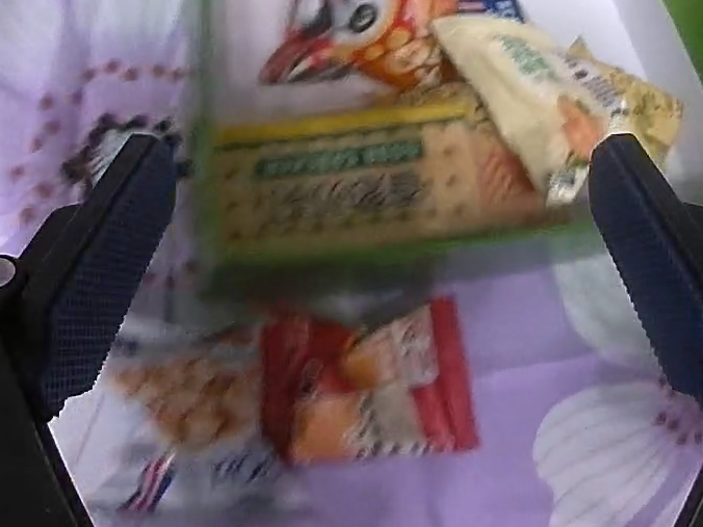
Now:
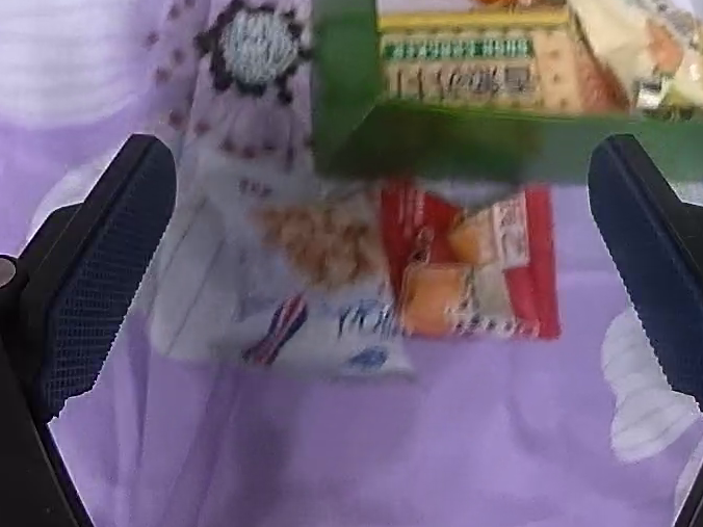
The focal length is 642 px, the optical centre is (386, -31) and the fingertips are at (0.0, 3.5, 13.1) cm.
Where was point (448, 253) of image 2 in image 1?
[341, 381]
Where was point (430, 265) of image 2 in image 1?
[320, 397]
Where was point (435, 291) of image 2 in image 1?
[327, 423]
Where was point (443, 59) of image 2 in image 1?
[321, 172]
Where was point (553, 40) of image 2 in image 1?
[448, 134]
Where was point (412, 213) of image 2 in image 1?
[299, 342]
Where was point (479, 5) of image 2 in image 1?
[375, 91]
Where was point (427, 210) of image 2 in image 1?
[314, 339]
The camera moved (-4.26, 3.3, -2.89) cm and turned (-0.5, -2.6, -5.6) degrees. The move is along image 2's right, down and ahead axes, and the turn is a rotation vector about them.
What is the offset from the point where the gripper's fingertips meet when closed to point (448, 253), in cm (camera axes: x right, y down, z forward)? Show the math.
Same point in image 1: (341, 381)
Lens distortion: too large to triangulate
Estimated depth ~ 21.5 cm
Right of the camera ~ 2.3 cm
Down from the camera ~ 10.2 cm
From the fingertips = (right, down, depth) - fingertips = (2.3, 10.2, 21.5) - (0.0, 3.5, 13.1) = (2.3, 6.7, 8.4) cm
Between the fingers? no
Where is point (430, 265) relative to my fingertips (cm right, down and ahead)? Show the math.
Same point in image 1: (320, 397)
Lens distortion: too large to triangulate
Estimated depth ~ 20.8 cm
Right of the camera ~ 1.6 cm
Down from the camera ~ 10.4 cm
From the fingertips = (right, down, depth) - fingertips = (1.6, 10.4, 20.8) - (0.0, 3.5, 13.1) = (1.6, 6.9, 7.7) cm
Between the fingers? no
